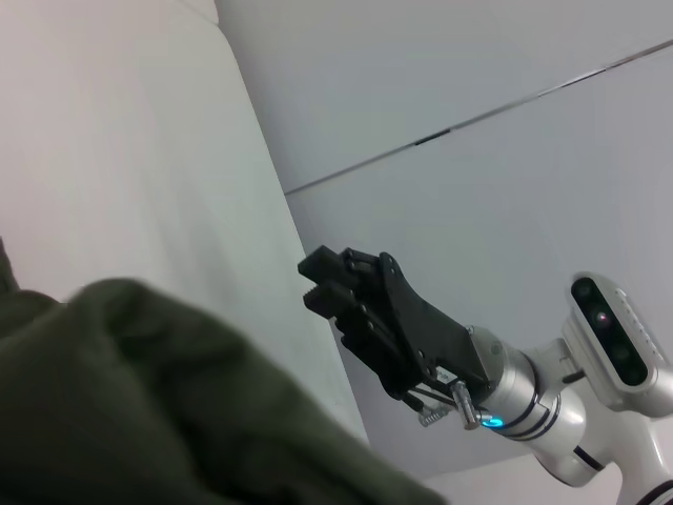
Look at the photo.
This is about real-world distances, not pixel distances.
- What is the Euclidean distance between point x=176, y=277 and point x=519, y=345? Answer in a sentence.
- In the real scene, point x=176, y=277 and point x=519, y=345 are separated by 446 millimetres, point to point.
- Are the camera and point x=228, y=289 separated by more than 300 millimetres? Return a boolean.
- True
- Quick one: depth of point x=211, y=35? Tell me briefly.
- The depth of point x=211, y=35 is 698 millimetres.
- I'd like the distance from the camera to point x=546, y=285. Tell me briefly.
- From the lens, point x=546, y=285 is about 721 millimetres away.
